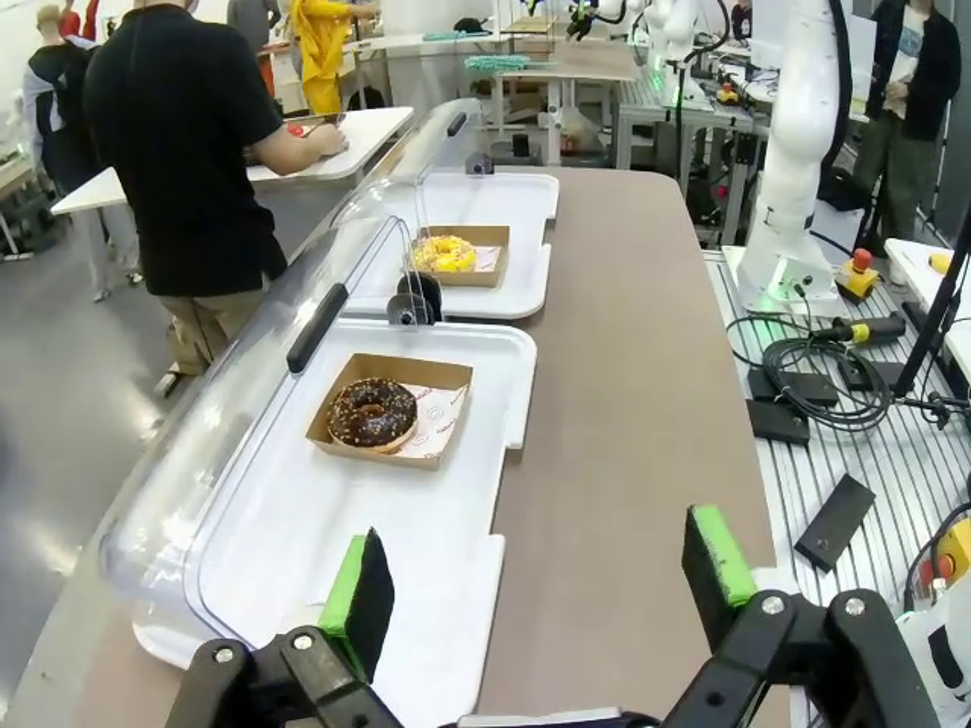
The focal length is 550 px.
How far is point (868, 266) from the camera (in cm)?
92.3
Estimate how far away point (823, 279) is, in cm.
90.8
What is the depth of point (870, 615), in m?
0.076
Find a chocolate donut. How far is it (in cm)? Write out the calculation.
Location: (372, 413)
Endpoints: (331, 405), (416, 421)
Span in the image = √((416 − 331)² + (421 − 405)²) = 86 px
Actual span ≈ 9.1 cm
Distance = focal length × actual span / span in the image = 550 × 9.1 / 86 = 58.2 cm
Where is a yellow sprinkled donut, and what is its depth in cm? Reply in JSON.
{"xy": [443, 254], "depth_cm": 78.2}
